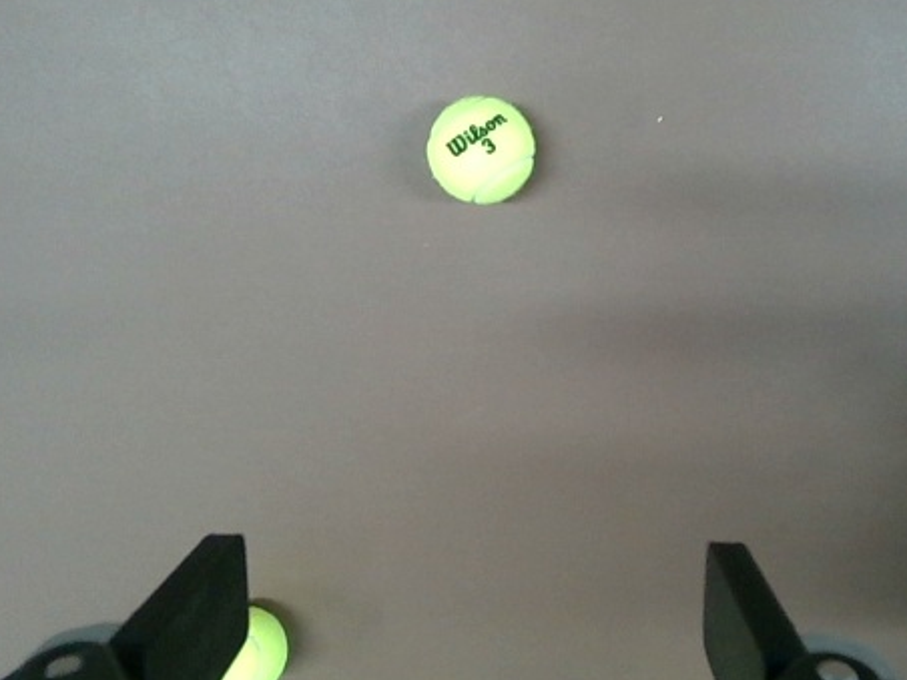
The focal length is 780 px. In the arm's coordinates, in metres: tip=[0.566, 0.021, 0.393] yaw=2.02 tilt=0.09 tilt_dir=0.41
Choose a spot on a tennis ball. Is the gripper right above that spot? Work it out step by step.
Tennis ball: pixel (482, 147)
Going straight down, the gripper lands at: (513, 279)
Error right in the picture ~ -0.015 m
Error up in the picture ~ 0.093 m
Picture right, in the arm's axes = (cos(yaw), sin(yaw)) = (cos(2.02), sin(2.02)) = (-0.434, 0.901)
Picture up, in the arm's axes = (-sin(yaw), cos(yaw)) = (-0.901, -0.434)
Move = error right * picture right + error up * picture up = -0.015 * (-0.434, 0.901) + 0.093 * (-0.901, -0.434) = (-0.077, -0.054) m
Target = tip + move = (0.566, 0.021) + (-0.077, -0.054) = (0.489, -0.033) m
Length of the move = sqrt((-0.077)**2 + (-0.054)**2) = 0.094 m
Lined up (within 0.02 m)? 0.094 >= 0.02, so no
